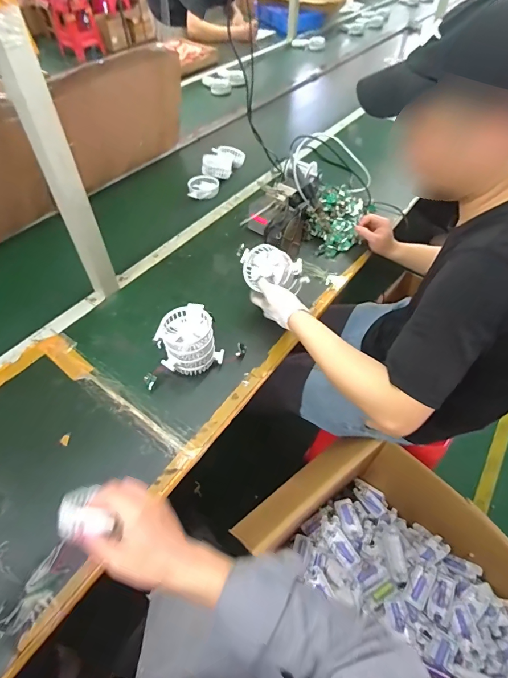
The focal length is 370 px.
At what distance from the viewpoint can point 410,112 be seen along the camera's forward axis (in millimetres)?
555

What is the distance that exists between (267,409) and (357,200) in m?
0.702

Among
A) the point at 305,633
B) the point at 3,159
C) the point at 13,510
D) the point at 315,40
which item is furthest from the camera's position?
the point at 315,40

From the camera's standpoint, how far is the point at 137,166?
1.144 metres

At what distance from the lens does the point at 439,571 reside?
83.4cm

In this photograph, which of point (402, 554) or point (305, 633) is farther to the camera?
point (402, 554)

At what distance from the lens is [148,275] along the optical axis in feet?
2.837

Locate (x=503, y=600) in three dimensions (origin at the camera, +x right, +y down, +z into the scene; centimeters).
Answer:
(52.2, 54.9, 77.1)

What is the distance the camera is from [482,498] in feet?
3.965

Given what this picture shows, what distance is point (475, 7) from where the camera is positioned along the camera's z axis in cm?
44.8

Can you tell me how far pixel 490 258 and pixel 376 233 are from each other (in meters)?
0.428

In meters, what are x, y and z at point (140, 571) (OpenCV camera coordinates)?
(-0.118, 0.241, 0.381)

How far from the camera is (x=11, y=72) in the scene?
48.8cm

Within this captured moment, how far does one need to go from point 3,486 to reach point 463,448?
131.5 centimetres

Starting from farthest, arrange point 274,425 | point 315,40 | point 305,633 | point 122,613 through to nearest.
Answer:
1. point 315,40
2. point 274,425
3. point 122,613
4. point 305,633

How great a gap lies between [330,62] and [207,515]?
2.491 meters

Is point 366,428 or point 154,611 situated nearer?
point 154,611

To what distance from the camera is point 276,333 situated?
2.491ft

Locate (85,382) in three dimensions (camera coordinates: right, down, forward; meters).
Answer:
(-0.315, 0.080, 0.686)

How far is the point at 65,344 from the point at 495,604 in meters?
1.039

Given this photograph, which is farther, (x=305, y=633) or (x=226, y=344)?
(x=226, y=344)

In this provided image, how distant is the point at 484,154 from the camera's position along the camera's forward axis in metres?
0.512

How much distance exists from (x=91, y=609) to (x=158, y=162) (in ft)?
4.327
